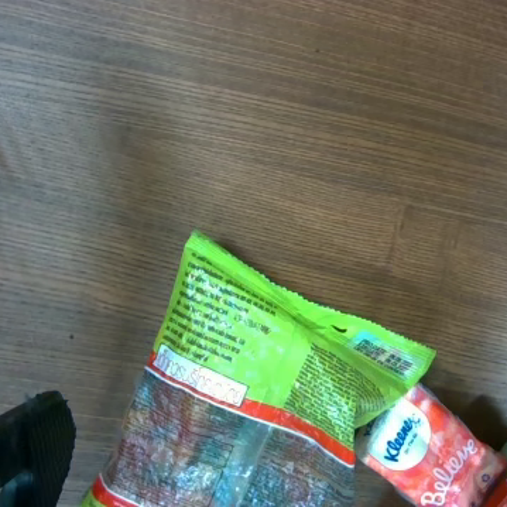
lateral correction for the green plastic snack packet = Left
the green plastic snack packet forward offset from fingertips along the tool axis = 0.103 metres
